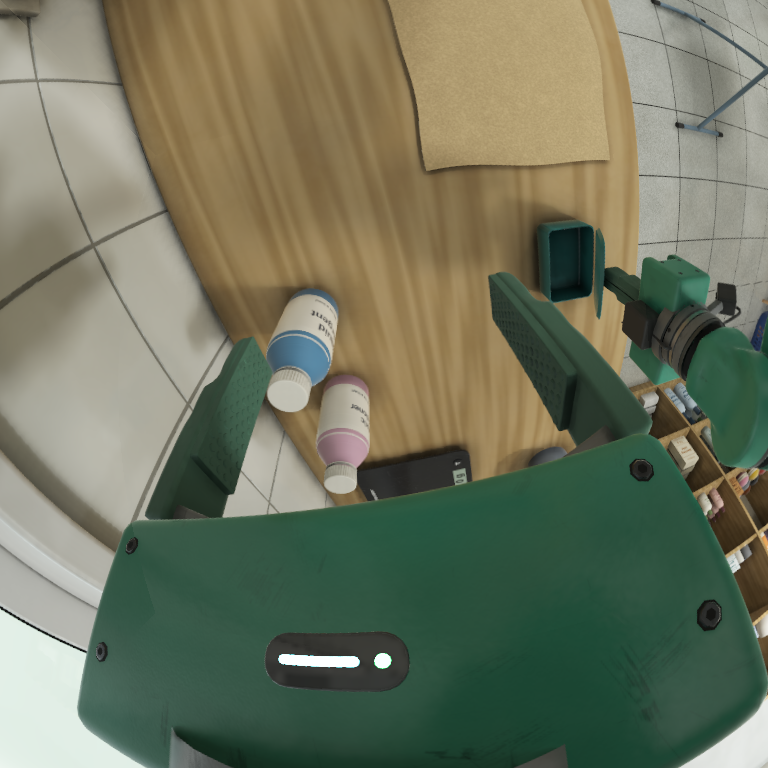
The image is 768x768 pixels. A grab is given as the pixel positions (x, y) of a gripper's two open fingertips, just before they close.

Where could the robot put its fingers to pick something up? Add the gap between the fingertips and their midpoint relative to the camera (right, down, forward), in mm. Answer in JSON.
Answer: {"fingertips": [[314, 463], [367, 459]], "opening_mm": 65, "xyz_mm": [-52, 93, 397]}

